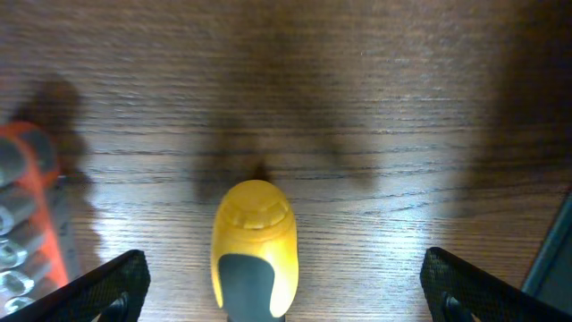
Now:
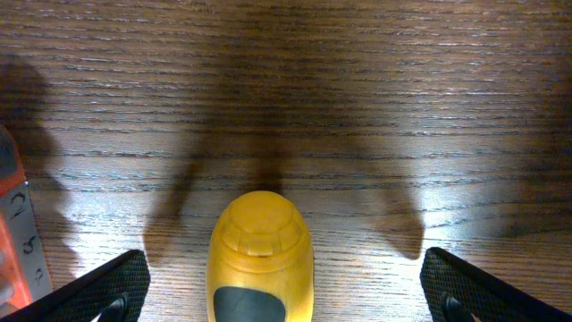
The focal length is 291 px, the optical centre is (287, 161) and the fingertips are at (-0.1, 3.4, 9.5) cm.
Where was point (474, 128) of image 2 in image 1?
[427, 127]
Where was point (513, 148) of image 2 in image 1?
[461, 143]
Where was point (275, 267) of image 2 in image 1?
[265, 237]
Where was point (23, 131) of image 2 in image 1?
[59, 135]
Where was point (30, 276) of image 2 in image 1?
[64, 255]
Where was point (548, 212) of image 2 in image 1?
[494, 196]
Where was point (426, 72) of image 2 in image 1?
[386, 83]
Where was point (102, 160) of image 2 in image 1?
[124, 157]
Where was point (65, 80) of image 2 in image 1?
[95, 93]
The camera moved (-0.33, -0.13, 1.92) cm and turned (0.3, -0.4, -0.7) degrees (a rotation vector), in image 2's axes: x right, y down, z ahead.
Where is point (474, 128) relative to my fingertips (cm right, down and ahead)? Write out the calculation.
Match in image 1: (427, 127)
Lens distortion: small
Without the rotation = (427, 127) rotated by (-0.3, 0.4, 0.7) degrees = (430, 130)
Disparity in x = 430 - 474 = -44 px
Pixels from centre = 430 - 287 = 143 px
Depth = (focal length × move right - pixels from centre × move ahead) / disparity = (291 × (-0.33) - 143 × 1.92) / (-44) = (-96.03 - 274.56) / (-44) = -370.59 / (-44) = 8.4 cm
Right of the camera = (x - centre x) × depth / focal length = (474 - 287) × 8.4 / 291 = 5.4 cm
Down from the camera = (y - centre y) × depth / focal length = (128 - 161) × 8.4 / 291 = -1.0 cm
Offset = (right, down, depth) - fingertips = (5.4, -1.0, 8.4) - (-0.1, 3.4, 9.5) = (5.5, -4.4, -1.1) cm
Would closing now pinch that exact spot? no
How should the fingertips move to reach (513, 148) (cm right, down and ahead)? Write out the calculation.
Match in image 1: (461, 143)
Lens distortion: small
Without the rotation = (461, 143) rotated by (-0.3, 0.4, 0.7) degrees = (464, 147)
Disparity in x = 464 - 513 = -49 px
Pixels from centre = 464 - 287 = 177 px
Depth = (focal length × move right - pixels from centre × move ahead) / disparity = (291 × (-0.33) - 177 × 1.92) / (-49) = (-96.03 - 339.84) / (-49) = -435.87 / (-49) = 8.9 cm
Right of the camera = (x - centre x) × depth / focal length = (513 - 287) × 8.9 / 291 = 6.9 cm
Down from the camera = (y - centre y) × depth / focal length = (148 - 161) × 8.9 / 291 = -0.4 cm
Offset = (right, down, depth) - fingertips = (6.9, -0.4, 8.9) - (-0.1, 3.4, 9.5) = (7.0, -3.8, -0.6) cm
Would closing now pinch that exact spot? no
